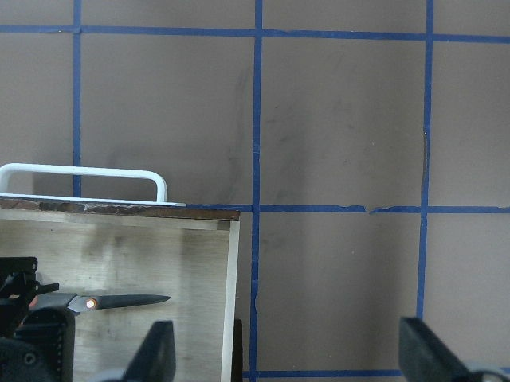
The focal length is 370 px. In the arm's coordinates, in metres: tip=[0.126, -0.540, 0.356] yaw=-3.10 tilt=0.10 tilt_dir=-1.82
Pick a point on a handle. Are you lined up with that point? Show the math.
Handle: at (9, 169)
Going straight down, the gripper lands at: (259, 232)
Gap right in the picture ~ -0.248 m
Gap up in the picture ~ 0.084 m
Picture right, in the arm's axes = (cos(yaw), sin(yaw)) = (cos(-3.10), sin(-3.10)) = (-0.999, -0.042)
Picture up, in the arm's axes = (-sin(yaw), cos(yaw)) = (0.042, -0.999)
Move = gap right * picture right + gap up * picture up = -0.248 * (-0.999, -0.042) + 0.084 * (0.042, -0.999) = (0.251, -0.074) m
New position = tip + move = (0.126, -0.540) + (0.251, -0.074) = (0.377, -0.614) m
Length of the move = sqrt(0.251**2 + (-0.074)**2) = 0.262 m
Lined up (within 0.02 m)? 0.262 >= 0.02, so no
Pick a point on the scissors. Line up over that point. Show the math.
Scissors: at (78, 304)
Going straight down, the gripper lands at: (259, 232)
Gap right in the picture ~ -0.197 m
Gap up in the picture ~ -0.058 m
Picture right, in the arm's axes = (cos(yaw), sin(yaw)) = (cos(-3.10), sin(-3.10)) = (-0.999, -0.042)
Picture up, in the arm's axes = (-sin(yaw), cos(yaw)) = (0.042, -0.999)
Move = gap right * picture right + gap up * picture up = -0.197 * (-0.999, -0.042) + (-0.058) * (0.042, -0.999) = (0.194, 0.066) m
New position = tip + move = (0.126, -0.540) + (0.194, 0.066) = (0.320, -0.474) m
Length of the move = sqrt(0.194**2 + 0.066**2) = 0.205 m
Lined up already (within 0.02 m)? 0.205 >= 0.02, so no
